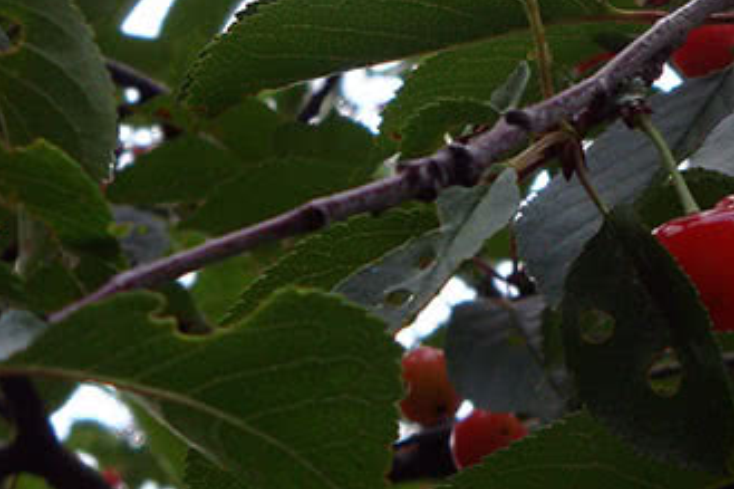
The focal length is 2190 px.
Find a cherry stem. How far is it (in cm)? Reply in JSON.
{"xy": [668, 164], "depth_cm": 32.4}
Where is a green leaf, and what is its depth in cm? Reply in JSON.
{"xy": [362, 25], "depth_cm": 33.7}
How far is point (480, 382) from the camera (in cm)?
44.3
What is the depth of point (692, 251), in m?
0.313
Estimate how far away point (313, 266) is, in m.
0.309
